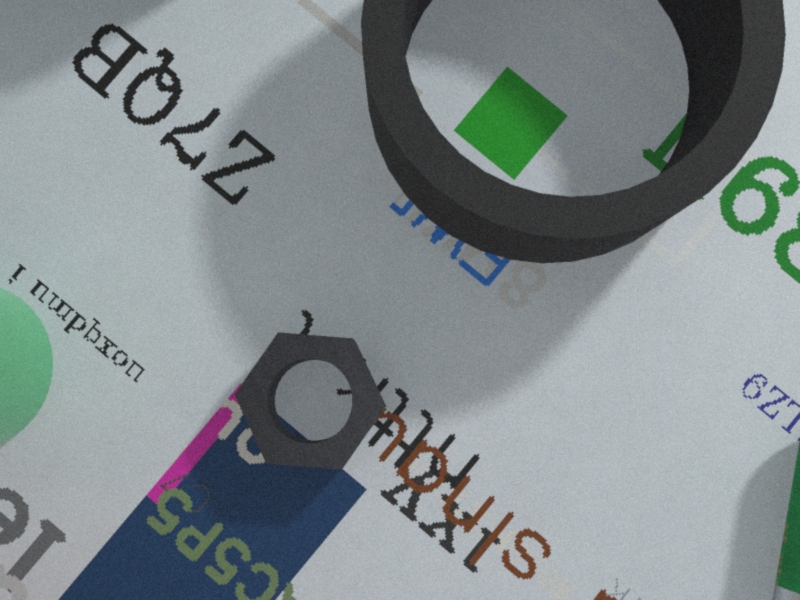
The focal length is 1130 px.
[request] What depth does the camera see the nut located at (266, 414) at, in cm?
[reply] 27.7
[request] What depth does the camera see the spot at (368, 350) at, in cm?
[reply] 29.5
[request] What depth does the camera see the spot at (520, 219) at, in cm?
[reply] 24.9
